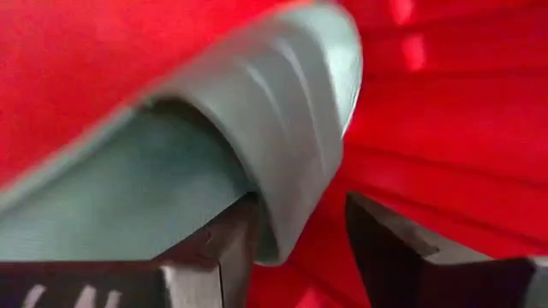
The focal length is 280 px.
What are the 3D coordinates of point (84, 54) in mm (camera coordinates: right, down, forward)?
(-72, -38, 103)

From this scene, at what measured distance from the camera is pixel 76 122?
104 millimetres

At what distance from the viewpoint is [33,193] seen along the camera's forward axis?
95mm

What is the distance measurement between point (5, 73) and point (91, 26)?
3.1 centimetres

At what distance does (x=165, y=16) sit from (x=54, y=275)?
11.3 centimetres

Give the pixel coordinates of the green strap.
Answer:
(274, 111)

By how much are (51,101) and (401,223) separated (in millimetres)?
124

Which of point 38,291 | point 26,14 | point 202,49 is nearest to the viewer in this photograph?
point 38,291

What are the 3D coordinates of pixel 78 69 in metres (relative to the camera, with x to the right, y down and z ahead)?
(-0.074, -0.032, 0.102)

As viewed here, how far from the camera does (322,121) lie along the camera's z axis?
0.14 meters

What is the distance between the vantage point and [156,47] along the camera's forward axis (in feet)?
0.39

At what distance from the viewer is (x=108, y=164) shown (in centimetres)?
10.8

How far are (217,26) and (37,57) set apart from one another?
0.07 metres

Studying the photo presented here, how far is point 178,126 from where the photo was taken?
4.69 inches

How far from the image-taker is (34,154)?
3.85 inches

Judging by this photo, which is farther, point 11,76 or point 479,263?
point 11,76

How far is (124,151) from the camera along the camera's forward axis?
11.0cm

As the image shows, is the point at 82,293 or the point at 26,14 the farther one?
the point at 26,14
